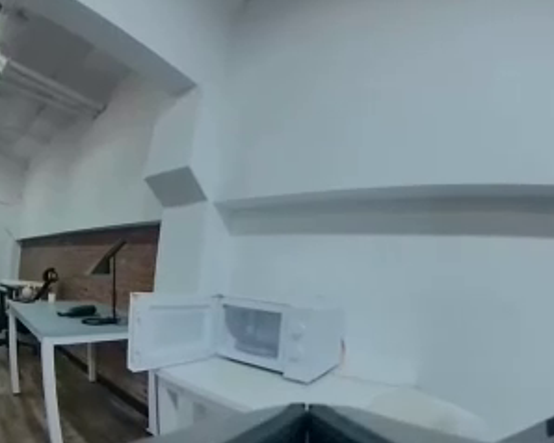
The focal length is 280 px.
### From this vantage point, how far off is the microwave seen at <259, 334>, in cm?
100.0

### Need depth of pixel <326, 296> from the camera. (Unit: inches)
46.7

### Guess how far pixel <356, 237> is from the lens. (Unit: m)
1.184

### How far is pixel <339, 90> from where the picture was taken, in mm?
1238

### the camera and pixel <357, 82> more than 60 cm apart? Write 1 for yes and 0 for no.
1

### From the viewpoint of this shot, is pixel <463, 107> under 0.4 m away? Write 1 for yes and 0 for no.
0

